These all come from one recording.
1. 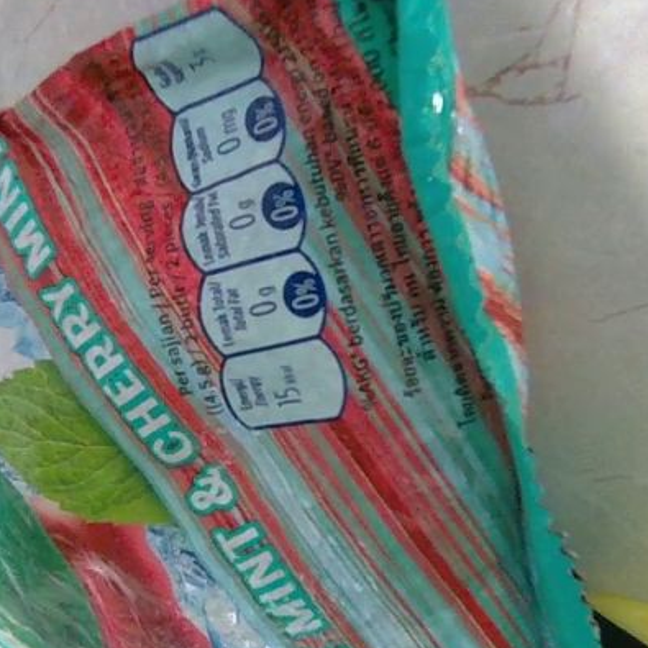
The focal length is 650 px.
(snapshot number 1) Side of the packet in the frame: left.
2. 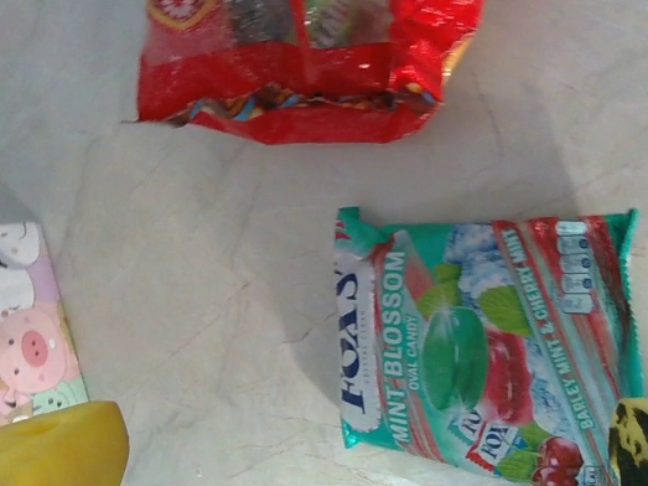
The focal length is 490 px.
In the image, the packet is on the right.
